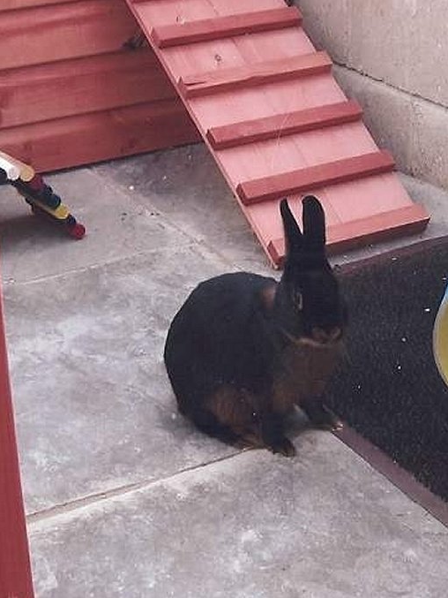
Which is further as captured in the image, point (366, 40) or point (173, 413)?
point (366, 40)

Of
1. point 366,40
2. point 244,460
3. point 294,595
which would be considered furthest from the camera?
point 366,40

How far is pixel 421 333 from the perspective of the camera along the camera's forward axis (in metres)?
3.04

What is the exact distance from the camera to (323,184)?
368 cm

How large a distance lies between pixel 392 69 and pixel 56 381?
1.83 meters

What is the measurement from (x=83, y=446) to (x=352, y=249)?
4.09ft

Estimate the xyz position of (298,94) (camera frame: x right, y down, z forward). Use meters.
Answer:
(0.25, -0.69, 3.90)

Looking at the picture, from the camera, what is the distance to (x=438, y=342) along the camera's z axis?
2792 millimetres

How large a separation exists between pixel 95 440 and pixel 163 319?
62cm

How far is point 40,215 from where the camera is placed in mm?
3849

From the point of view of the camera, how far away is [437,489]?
244 centimetres

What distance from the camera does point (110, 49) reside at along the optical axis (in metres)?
4.27

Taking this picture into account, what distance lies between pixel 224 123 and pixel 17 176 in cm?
69

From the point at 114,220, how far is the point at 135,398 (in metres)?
1.20

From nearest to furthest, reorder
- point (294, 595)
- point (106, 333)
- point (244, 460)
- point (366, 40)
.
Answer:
point (294, 595), point (244, 460), point (106, 333), point (366, 40)

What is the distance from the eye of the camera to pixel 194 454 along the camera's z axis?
263 centimetres

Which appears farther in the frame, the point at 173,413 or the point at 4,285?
the point at 4,285

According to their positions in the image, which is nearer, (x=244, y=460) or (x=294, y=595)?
(x=294, y=595)

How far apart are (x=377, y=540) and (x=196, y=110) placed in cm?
182

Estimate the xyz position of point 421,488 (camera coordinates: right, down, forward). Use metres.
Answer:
(0.42, 0.40, 2.46)

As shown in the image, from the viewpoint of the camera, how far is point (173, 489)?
98.8 inches

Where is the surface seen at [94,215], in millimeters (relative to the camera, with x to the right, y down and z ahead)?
(-444, -286, 3980)

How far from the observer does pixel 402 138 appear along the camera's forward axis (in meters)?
4.13
